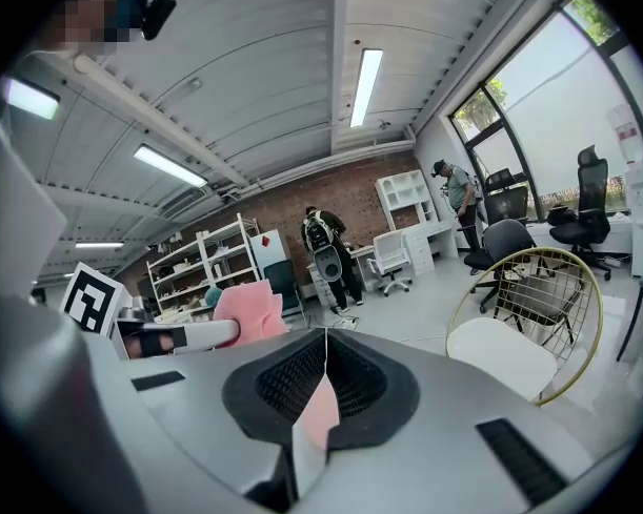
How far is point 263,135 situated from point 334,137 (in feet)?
3.761

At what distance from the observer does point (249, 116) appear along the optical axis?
151.2 cm

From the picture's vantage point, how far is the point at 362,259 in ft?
8.602

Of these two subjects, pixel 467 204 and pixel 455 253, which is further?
pixel 455 253

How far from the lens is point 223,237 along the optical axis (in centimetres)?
295.1

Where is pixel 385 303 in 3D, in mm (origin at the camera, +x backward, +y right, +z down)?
(-1953, 834, 610)

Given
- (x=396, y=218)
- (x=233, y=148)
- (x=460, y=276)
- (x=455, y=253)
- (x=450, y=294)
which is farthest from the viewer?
(x=396, y=218)

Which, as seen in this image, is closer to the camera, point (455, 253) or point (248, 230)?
point (455, 253)

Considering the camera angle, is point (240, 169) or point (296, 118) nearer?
point (296, 118)

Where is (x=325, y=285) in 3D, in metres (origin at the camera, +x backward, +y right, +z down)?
(-2.634, 0.069, 0.475)

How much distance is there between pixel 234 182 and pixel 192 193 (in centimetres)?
81.2

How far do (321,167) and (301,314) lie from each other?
2729 mm

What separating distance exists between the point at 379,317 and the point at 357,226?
1.878m

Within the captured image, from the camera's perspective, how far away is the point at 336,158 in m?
2.570

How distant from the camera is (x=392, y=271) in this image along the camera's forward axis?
88.54 inches

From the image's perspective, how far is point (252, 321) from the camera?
0.172 meters

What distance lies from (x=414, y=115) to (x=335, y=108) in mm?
1752

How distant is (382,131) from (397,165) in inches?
30.29

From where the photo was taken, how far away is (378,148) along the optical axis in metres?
2.564

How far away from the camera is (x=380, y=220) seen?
3.003 m

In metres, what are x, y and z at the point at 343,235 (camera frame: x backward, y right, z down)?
(-3.074, 0.433, -0.413)

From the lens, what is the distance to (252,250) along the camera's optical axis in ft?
8.801

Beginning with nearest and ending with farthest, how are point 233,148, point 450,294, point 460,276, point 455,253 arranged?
1. point 450,294
2. point 460,276
3. point 233,148
4. point 455,253
